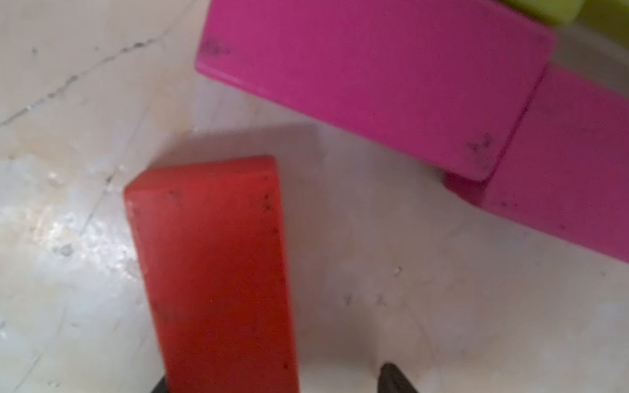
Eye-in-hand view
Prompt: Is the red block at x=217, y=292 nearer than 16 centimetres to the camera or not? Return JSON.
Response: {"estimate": true}

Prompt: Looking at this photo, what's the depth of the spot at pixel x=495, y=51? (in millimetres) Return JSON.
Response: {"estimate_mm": 68}

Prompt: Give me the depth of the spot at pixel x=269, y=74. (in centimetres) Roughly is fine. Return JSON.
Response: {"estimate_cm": 6}

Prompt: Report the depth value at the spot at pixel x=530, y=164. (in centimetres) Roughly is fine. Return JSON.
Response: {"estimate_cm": 8}

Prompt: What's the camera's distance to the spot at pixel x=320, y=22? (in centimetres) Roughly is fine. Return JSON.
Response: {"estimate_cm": 6}

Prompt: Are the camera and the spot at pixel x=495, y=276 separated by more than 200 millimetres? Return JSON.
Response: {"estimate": false}

